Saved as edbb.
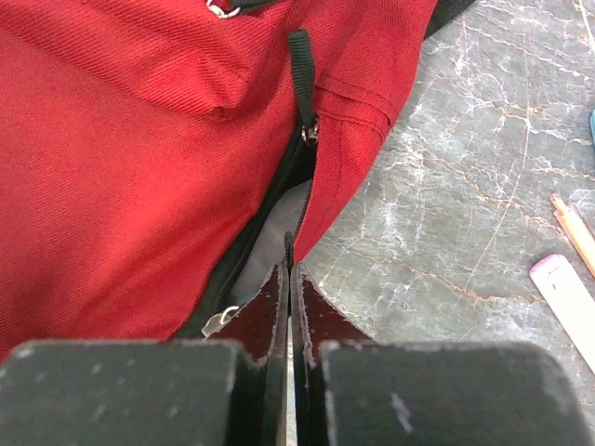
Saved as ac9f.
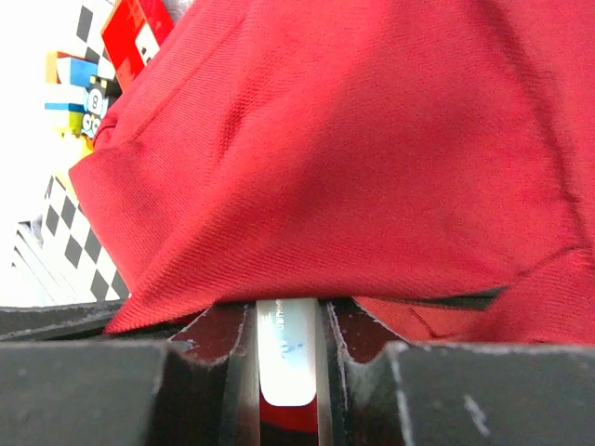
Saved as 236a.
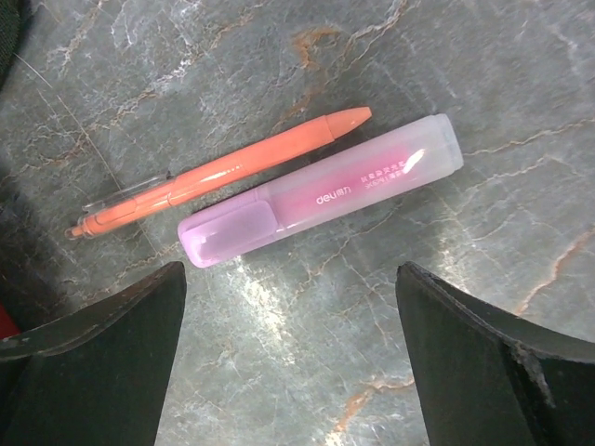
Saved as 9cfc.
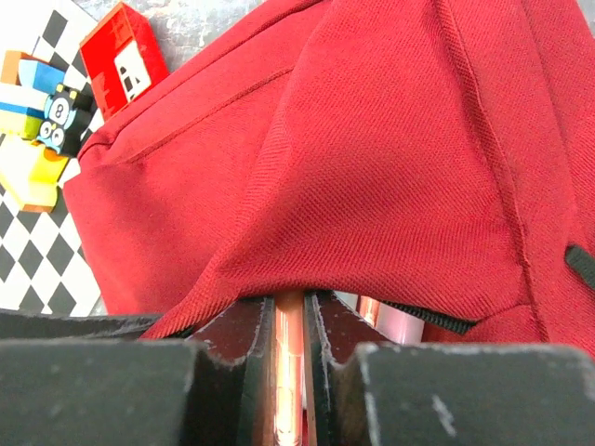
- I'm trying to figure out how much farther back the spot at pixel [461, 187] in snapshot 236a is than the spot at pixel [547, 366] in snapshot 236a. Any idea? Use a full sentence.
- Compared with the spot at pixel [547, 366] in snapshot 236a, the spot at pixel [461, 187] in snapshot 236a is farther from the lens by 0.099 metres.
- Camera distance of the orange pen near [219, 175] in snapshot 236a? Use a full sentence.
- The orange pen near [219, 175] in snapshot 236a has a depth from the camera of 0.170 metres.
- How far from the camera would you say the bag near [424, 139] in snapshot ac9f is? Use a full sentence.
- In camera coordinates, the bag near [424, 139] in snapshot ac9f has a depth of 0.115 metres.
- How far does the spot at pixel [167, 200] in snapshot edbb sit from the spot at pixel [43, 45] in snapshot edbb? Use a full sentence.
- The direct distance between the spot at pixel [43, 45] in snapshot edbb and the spot at pixel [167, 200] in snapshot edbb works out to 0.084 metres.
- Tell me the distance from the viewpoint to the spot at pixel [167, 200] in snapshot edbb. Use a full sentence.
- The camera's distance to the spot at pixel [167, 200] in snapshot edbb comes out to 0.190 metres.
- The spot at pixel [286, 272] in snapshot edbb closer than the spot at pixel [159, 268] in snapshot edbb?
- Yes
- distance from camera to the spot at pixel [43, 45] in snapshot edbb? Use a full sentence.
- As far as I can tell, the spot at pixel [43, 45] in snapshot edbb is 0.172 metres from the camera.
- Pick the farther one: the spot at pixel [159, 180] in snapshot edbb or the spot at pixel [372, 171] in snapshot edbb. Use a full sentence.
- Of the spot at pixel [159, 180] in snapshot edbb and the spot at pixel [372, 171] in snapshot edbb, the camera is farther from the spot at pixel [372, 171] in snapshot edbb.
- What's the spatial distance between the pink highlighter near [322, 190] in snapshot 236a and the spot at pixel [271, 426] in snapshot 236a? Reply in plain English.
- Straight-line distance, the pink highlighter near [322, 190] in snapshot 236a to the spot at pixel [271, 426] in snapshot 236a: 0.127 metres.
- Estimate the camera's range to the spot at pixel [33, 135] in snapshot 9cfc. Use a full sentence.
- The spot at pixel [33, 135] in snapshot 9cfc sits 0.428 metres from the camera.
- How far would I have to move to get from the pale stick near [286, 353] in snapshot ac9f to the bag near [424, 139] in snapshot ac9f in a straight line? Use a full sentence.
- The segment joining the pale stick near [286, 353] in snapshot ac9f and the bag near [424, 139] in snapshot ac9f has a length of 0.072 metres.
